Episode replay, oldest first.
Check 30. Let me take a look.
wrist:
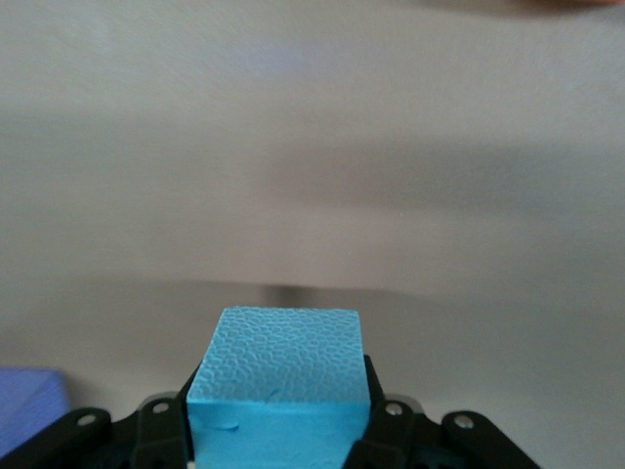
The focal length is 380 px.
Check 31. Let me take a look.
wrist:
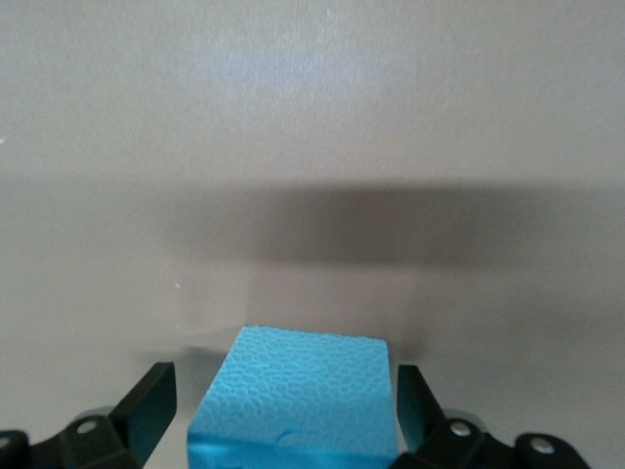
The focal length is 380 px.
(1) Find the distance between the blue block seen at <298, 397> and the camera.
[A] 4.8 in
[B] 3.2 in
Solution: [A]
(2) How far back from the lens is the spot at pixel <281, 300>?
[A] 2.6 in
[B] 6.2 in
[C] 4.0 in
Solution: [B]
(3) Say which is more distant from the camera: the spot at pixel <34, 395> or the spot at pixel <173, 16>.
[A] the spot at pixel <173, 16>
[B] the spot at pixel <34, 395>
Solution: [B]
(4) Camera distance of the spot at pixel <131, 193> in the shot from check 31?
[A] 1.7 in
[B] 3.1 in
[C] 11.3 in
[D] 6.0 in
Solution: [D]
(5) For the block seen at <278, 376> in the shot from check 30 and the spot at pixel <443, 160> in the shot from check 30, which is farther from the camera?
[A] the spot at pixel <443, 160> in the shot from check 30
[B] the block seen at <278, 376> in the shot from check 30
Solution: [A]
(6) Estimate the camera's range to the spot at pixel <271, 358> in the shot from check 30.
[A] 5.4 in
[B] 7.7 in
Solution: [A]
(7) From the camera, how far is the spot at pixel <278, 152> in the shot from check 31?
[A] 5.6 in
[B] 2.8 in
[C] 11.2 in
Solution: [A]
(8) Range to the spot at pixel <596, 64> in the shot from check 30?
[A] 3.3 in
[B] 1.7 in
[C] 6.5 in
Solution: [C]
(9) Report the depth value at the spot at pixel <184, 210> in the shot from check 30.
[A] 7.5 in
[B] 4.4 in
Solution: [A]
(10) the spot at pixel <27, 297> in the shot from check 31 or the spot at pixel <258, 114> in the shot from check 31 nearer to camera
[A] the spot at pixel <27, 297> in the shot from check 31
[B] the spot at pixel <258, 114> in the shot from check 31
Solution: [B]
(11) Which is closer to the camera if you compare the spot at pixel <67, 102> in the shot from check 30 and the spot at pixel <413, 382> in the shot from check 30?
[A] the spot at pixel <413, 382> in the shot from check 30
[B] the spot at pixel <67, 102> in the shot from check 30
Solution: [B]
